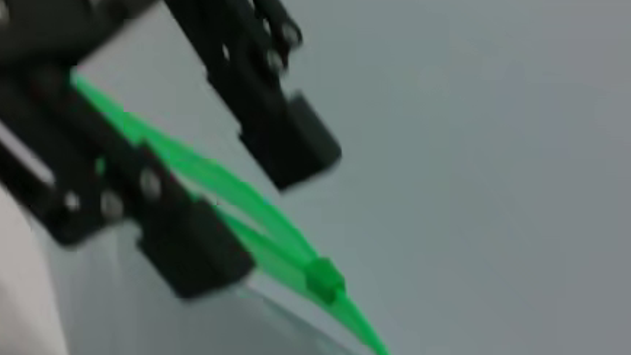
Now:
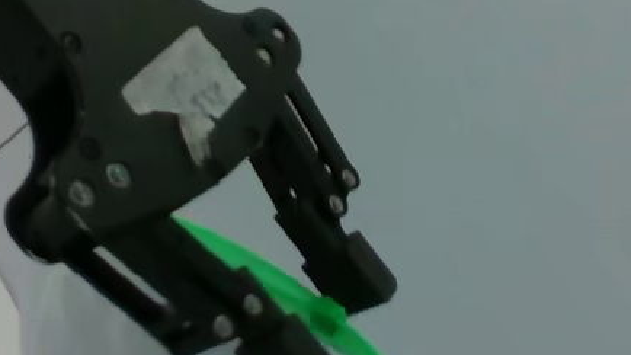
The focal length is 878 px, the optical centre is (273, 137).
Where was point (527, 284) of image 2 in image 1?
[520, 175]
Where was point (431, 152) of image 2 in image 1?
[418, 46]
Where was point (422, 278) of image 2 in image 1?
[412, 176]
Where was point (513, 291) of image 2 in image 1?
[506, 183]
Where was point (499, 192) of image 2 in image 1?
[489, 84]
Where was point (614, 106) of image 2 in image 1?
out of view
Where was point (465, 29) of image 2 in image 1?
out of view
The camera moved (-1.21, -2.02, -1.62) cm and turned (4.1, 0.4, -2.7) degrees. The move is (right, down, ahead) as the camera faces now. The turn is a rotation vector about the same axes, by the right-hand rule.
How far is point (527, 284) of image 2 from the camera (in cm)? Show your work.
Same point in image 1: (520, 175)
Lens distortion: small
Without the rotation = (520, 175) rotated by (-4.1, -0.4, 2.7) degrees = (511, 250)
Disparity in y = 250 - 284 = -34 px
Pixels from centre = 250 - 137 = 113 px
Depth = (focal length * move down - pixels from centre * move ahead) / disparity = (878 * (-2.02) - 113 * (-1.62)) / (-34) = (-1773.56 - (-183.06)) / (-34) = -1590.5 / (-34) = 46.8 cm
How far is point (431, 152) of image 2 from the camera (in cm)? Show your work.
Same point in image 1: (418, 46)
Lens distortion: small
Without the rotation = (418, 46) rotated by (-4.1, -0.4, 2.7) degrees = (414, 116)
Disparity in y = 116 - 152 = -36 px
Pixels from centre = 116 - 137 = -21 px
Depth = (focal length * move down - pixels from centre * move ahead) / disparity = (878 * (-2.02) - (-21) * (-1.62)) / (-36) = (-1773.56 - 34.02) / (-36) = -1807.58 / (-36) = 50.2 cm
